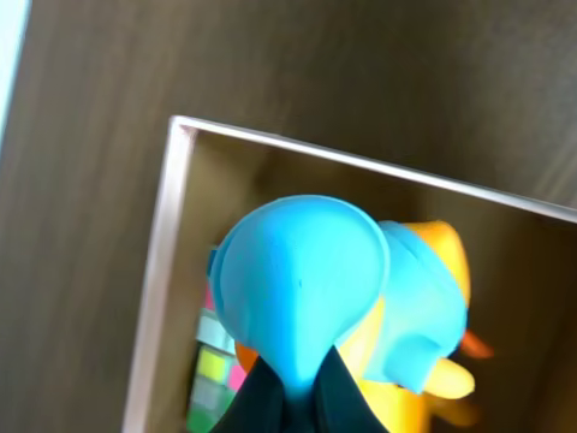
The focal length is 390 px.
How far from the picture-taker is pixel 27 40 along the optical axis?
321mm

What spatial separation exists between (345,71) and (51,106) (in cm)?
24.2

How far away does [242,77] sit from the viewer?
0.255m

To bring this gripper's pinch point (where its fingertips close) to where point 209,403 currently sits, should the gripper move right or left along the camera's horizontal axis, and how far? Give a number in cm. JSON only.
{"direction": "left", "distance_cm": 4.6}

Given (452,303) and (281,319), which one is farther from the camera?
(452,303)

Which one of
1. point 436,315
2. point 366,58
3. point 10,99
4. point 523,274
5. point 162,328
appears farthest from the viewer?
point 10,99

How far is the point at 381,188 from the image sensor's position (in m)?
0.227

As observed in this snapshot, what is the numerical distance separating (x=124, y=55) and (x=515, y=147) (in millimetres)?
267

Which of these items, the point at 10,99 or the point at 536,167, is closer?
the point at 536,167

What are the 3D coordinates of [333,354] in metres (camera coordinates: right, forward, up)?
(0.009, 0.081, -0.029)

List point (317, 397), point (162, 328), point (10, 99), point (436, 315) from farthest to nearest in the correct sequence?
point (10, 99) → point (162, 328) → point (436, 315) → point (317, 397)

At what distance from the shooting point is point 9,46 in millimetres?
327

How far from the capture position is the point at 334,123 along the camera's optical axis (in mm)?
235

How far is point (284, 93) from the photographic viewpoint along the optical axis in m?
0.245

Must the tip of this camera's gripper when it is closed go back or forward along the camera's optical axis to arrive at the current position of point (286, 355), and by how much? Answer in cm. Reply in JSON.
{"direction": "back", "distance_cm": 2.1}

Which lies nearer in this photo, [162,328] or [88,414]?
[162,328]

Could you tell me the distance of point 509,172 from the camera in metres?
0.203

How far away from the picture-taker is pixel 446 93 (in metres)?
0.210

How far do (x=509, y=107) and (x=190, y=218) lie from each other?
0.172m

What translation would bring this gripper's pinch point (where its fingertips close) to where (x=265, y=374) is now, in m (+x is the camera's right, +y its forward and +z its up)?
(-0.007, -0.023, 0.005)

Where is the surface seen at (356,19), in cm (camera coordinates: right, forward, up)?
(3.9, 22.4, 11.4)

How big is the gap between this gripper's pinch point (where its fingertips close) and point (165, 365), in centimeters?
12.4

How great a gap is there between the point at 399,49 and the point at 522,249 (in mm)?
128

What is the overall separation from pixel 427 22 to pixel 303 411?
8.34 inches

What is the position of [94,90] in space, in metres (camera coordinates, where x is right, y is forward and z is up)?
(-0.148, 0.301, 0.096)

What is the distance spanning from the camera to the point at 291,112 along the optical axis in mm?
245
